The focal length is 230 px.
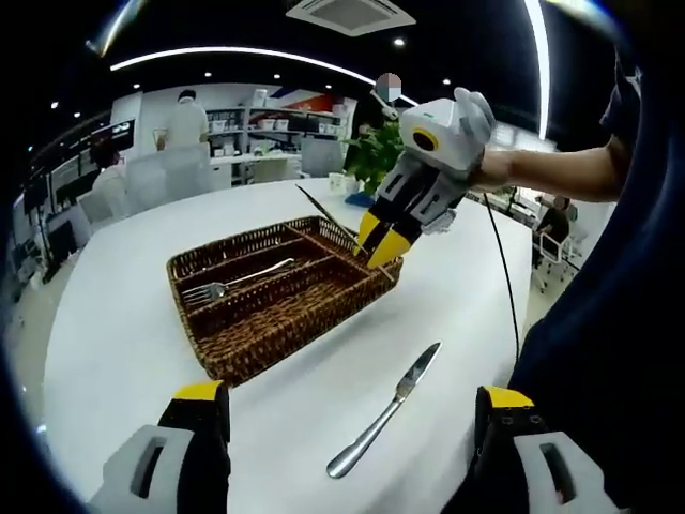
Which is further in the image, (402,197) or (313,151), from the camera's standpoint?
(313,151)

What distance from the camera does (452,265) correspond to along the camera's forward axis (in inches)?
20.51

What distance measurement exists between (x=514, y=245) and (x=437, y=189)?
2.841 feet

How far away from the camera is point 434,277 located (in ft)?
1.493

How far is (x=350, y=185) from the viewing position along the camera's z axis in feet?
2.962

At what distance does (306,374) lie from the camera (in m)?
0.233

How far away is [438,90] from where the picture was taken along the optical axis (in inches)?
137.73

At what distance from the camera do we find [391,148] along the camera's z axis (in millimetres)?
623

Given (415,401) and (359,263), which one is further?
(359,263)

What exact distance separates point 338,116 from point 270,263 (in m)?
5.280

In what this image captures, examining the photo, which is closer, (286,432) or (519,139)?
(286,432)

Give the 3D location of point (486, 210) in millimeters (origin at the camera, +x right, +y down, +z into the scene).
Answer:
(938, -465, 1368)

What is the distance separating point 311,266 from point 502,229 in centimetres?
109.7

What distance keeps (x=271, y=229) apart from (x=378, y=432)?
408mm

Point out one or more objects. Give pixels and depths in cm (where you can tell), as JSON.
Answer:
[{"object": "fork", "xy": [231, 282], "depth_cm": 31.9}, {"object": "brown wicker cutlery basket", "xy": [280, 339], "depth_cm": 22.7}, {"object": "round white table", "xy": [130, 342]}]

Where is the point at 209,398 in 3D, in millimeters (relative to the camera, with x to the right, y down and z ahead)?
(-64, 54, 73)

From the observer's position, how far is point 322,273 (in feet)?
1.206

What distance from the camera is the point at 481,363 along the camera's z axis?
274mm
